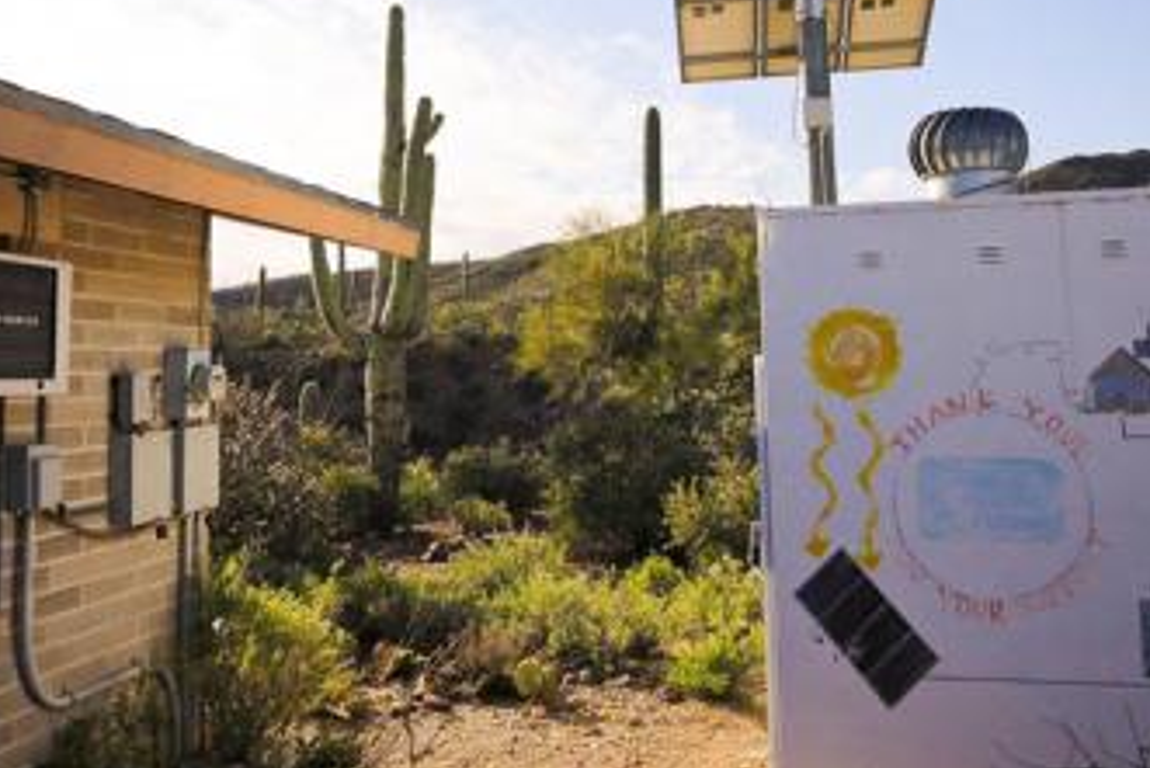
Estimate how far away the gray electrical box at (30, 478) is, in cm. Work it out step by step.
Edge pixels: (33, 443), (33, 513)
Physical span ≈ 26.8 cm
Apparent span = 513 - 443 = 70 px
Focal length ≈ 1270 px
Distance from the camera = focal length × physical span / apparent span = 1270 × 26.8 / 70 = 486.2 cm
